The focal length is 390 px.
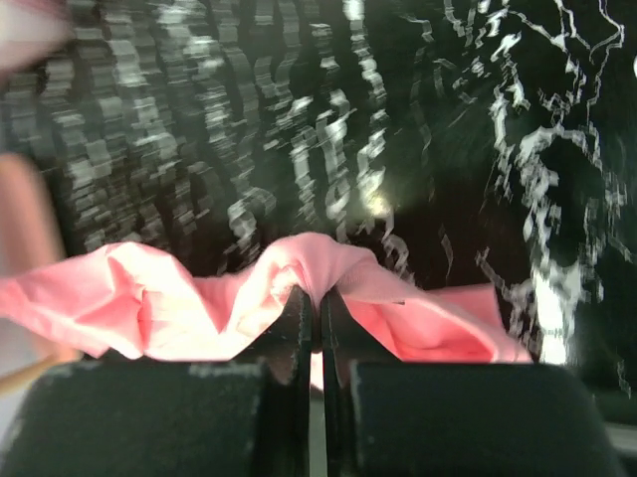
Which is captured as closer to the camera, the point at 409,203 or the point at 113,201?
the point at 409,203

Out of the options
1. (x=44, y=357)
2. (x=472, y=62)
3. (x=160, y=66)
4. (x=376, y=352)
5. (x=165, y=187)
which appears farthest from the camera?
(x=44, y=357)

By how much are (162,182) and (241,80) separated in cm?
18.0

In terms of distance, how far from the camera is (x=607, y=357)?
1.002 ft

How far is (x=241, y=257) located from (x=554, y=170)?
33.4 centimetres

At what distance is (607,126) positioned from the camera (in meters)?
0.28

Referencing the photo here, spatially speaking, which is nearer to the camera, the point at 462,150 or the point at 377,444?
the point at 377,444

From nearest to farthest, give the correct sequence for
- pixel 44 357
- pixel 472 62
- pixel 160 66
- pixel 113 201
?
pixel 472 62 < pixel 160 66 < pixel 113 201 < pixel 44 357

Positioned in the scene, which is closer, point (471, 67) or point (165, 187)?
point (471, 67)

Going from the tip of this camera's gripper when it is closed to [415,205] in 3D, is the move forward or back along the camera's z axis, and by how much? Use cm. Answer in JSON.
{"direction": "forward", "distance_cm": 20.5}

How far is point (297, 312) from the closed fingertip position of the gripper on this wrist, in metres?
0.04

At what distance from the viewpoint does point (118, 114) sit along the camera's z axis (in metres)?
0.52

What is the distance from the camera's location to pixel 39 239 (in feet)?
2.09

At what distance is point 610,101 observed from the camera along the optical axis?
0.891 feet

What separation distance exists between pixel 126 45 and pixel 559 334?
57.7cm

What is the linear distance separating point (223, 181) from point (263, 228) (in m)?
0.08

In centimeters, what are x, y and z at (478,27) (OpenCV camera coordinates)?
(12.1, -16.8, 30.1)

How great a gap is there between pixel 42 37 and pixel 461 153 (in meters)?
0.56

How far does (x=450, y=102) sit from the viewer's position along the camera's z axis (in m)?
0.32

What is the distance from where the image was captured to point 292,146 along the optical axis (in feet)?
1.32

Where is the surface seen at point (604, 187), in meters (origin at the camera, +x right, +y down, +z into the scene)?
(0.207, -0.041, 0.283)

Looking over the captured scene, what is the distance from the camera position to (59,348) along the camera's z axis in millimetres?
685

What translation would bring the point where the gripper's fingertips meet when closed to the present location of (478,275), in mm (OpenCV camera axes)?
(138, 10, 191)

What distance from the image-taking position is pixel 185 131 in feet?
1.55

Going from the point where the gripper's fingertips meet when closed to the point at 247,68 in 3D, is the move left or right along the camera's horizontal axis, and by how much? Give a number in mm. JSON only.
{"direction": "left", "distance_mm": 78}

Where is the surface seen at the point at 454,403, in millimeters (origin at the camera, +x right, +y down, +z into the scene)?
(11, 13, 32)

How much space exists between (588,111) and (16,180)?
30.75 inches
